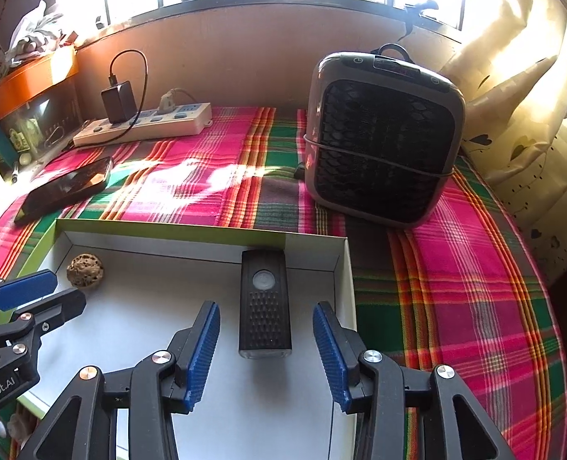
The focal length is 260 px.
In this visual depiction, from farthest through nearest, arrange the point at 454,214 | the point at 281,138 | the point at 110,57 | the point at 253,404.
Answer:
the point at 110,57 → the point at 281,138 → the point at 454,214 → the point at 253,404

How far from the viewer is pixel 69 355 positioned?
0.11 m

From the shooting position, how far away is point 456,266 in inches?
7.26

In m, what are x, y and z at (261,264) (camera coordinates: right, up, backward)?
(-0.013, -0.021, -0.150)

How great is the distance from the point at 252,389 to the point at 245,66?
0.47 m

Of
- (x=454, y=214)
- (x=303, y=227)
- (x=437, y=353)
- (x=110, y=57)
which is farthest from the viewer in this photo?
(x=110, y=57)

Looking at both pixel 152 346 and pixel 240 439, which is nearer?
pixel 240 439

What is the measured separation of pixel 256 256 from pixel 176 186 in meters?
0.14

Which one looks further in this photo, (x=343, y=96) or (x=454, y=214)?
(x=454, y=214)

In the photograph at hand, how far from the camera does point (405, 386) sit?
6.5 centimetres

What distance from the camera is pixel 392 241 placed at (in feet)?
0.66

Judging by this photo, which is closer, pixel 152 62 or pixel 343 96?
pixel 343 96

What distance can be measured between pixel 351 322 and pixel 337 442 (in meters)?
0.07

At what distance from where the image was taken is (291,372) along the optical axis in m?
0.13

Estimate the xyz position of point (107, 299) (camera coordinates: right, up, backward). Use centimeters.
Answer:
(-12.7, -4.9, -14.8)

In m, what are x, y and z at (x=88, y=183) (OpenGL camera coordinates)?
(-0.226, 0.059, -0.232)

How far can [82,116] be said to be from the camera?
0.43 metres

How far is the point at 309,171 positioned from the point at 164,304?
14.8cm

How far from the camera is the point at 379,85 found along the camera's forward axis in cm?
13.6

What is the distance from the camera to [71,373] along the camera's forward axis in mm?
105

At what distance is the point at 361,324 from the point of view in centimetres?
15.0

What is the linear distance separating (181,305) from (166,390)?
96mm

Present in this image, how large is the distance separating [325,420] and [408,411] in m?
0.05
